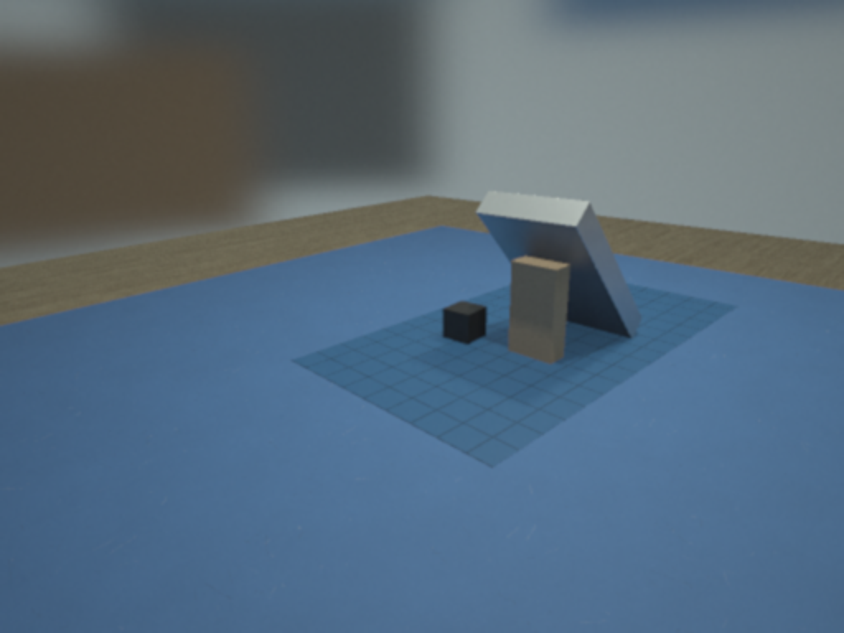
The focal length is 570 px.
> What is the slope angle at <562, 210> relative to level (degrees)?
43°
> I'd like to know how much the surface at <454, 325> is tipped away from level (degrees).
90°
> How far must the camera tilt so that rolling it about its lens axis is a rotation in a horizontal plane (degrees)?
70°
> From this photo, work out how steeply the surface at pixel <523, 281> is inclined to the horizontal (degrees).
90°
